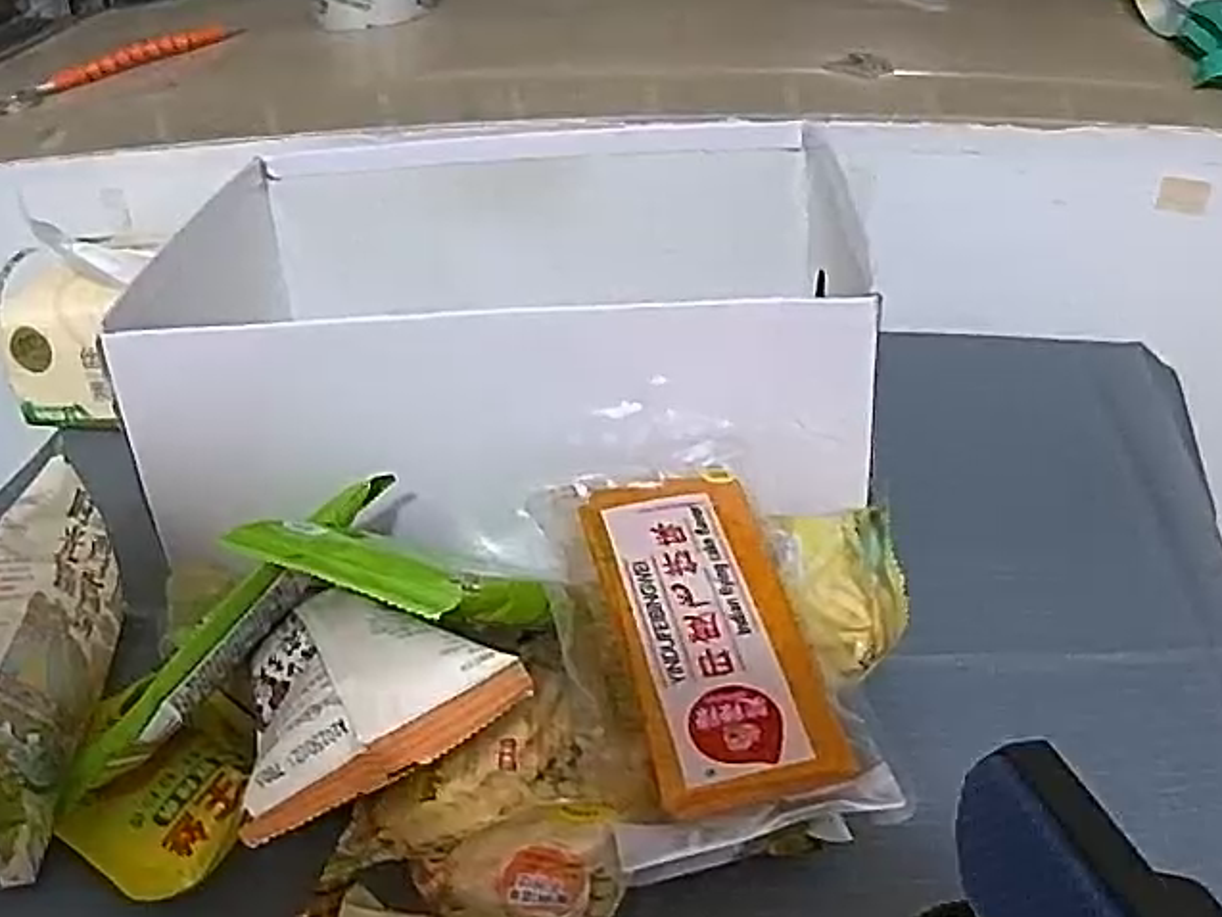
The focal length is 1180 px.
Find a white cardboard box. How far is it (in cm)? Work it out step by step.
Location: (495, 317)
Edge pixels: (112, 374), (877, 318)
Size in pixels = √((877 − 112)² + (374 − 318)²) = 767 px
Physical size ≈ 27.8 cm
Distance from the camera = focal length × physical size ÷ size in pixels = 1180 × 27.8 ÷ 767 = 42.8 cm
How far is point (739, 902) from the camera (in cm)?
31.6
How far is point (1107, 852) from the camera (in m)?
0.084
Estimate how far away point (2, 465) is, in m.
0.842
